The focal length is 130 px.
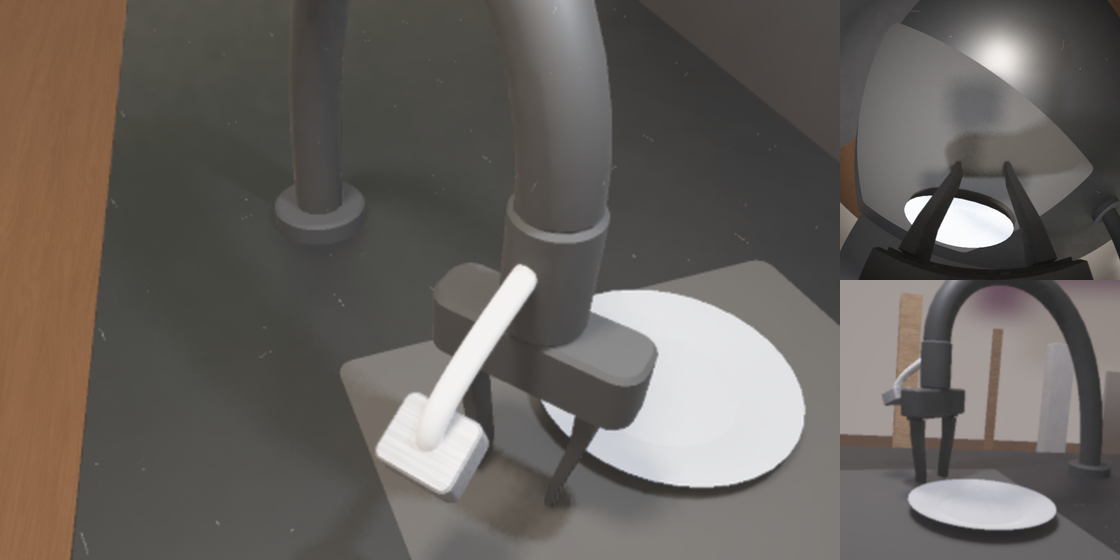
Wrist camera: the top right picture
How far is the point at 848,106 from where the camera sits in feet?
1.068

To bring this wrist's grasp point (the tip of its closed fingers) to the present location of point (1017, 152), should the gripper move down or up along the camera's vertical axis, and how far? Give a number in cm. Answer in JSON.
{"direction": "up", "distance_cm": 2.1}

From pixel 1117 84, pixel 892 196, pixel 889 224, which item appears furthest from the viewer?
pixel 889 224

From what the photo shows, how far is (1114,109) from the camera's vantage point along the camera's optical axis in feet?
0.358

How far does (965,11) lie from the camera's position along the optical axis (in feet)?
0.276

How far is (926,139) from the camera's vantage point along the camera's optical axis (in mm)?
145

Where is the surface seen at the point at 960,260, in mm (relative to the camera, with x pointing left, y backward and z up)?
(91, -380, -490)

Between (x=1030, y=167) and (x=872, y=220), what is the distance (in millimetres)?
544

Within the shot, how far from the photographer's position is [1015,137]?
137 mm

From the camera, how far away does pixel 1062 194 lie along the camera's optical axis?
17.3 cm

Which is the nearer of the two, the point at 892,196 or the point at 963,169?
the point at 963,169

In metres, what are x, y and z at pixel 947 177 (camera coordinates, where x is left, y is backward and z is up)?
(0.032, -0.124, -0.037)

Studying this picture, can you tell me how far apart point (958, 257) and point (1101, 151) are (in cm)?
54.1

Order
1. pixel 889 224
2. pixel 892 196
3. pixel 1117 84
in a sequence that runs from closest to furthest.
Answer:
1. pixel 1117 84
2. pixel 892 196
3. pixel 889 224

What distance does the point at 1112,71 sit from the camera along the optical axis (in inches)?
3.49

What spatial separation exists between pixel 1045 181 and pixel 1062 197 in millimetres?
61

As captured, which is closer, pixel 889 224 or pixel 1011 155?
pixel 1011 155

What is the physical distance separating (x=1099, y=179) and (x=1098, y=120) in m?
0.120

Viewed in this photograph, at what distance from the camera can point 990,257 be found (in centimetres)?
33.2

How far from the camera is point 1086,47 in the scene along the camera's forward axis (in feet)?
0.278

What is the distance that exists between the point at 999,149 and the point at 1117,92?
0.181 meters

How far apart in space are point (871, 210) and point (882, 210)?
0.270 ft

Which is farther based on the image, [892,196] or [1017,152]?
[892,196]

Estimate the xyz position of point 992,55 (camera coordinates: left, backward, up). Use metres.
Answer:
(-0.010, -0.104, 0.077)

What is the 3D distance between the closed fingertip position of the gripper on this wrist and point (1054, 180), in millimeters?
103

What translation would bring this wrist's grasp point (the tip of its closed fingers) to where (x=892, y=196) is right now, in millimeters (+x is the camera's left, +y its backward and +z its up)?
(175, -53, -73)

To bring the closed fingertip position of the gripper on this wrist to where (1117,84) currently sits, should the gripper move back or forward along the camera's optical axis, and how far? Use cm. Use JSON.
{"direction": "back", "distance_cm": 5.7}
